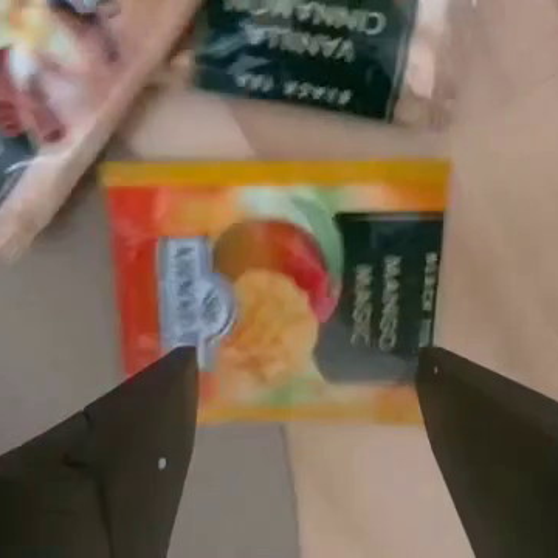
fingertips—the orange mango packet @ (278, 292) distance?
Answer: About 1.9 cm.
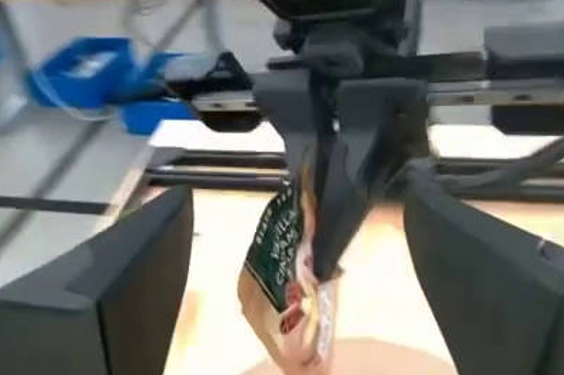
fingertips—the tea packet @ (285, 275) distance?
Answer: About 6.4 cm.
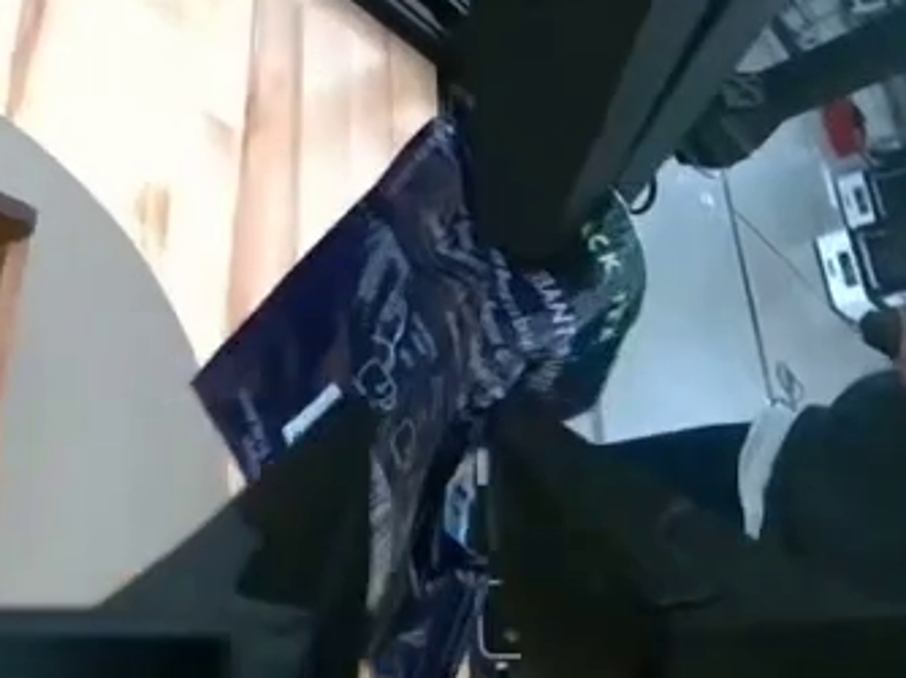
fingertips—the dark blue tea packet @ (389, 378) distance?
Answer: About 1.9 cm.
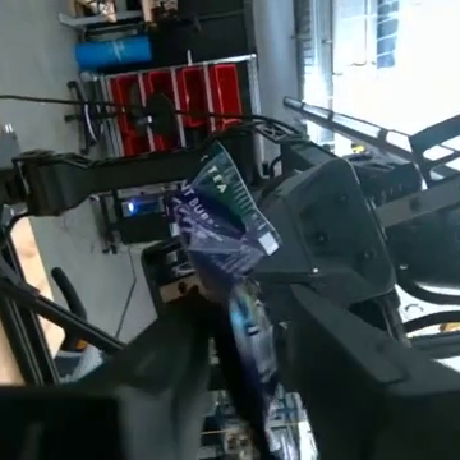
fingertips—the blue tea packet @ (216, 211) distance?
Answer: About 2.7 cm.
